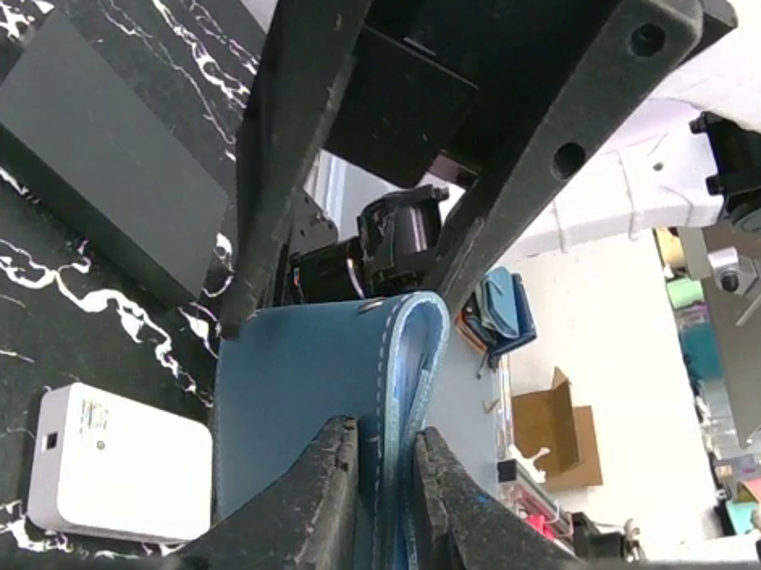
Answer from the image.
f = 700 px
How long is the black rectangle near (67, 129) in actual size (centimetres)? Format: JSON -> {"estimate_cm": 15.5}
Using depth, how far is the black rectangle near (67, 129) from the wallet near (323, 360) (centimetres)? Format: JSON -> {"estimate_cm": 30.8}
